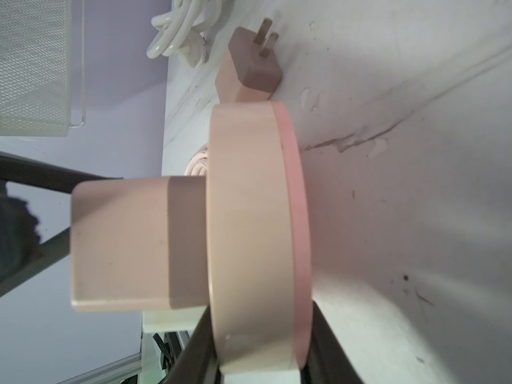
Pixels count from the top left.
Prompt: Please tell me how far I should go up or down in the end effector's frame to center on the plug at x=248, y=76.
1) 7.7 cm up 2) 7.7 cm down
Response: 1)

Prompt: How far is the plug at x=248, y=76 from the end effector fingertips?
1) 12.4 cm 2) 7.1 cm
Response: 1)

